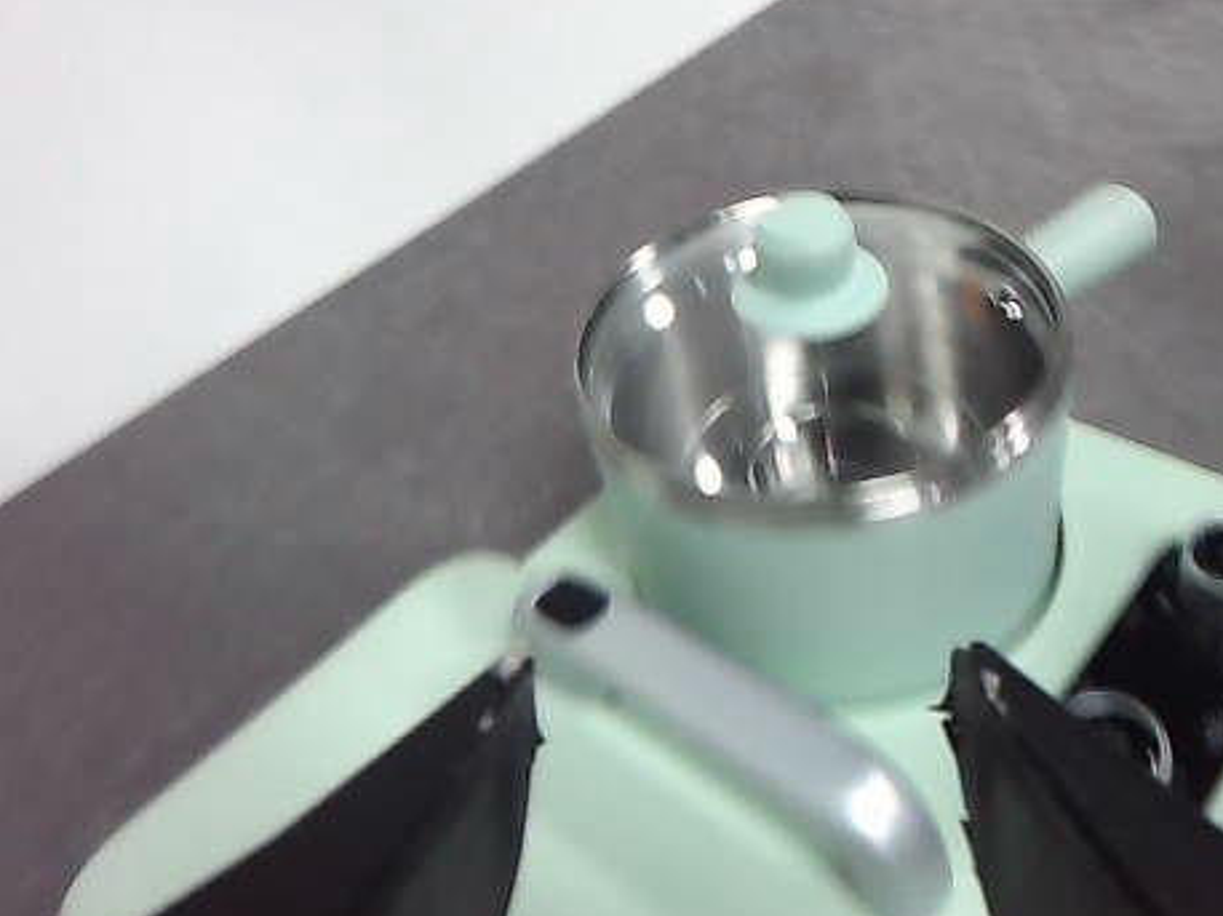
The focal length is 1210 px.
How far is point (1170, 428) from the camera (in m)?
0.54
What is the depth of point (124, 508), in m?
0.60
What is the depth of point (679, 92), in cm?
85.9
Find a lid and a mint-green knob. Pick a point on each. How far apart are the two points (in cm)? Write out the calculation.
Lid: at (826, 356), depth ≈ 37.2 cm
Mint-green knob: at (815, 287), depth ≈ 36.2 cm
Offset across the image ≈ 2.1 cm
Depth offset = 37.2 - 36.2 = 1.0 cm
Total distance = √(offset across the image² + depth offset²) = √(2.1² + 1.0²) = 2.3 cm
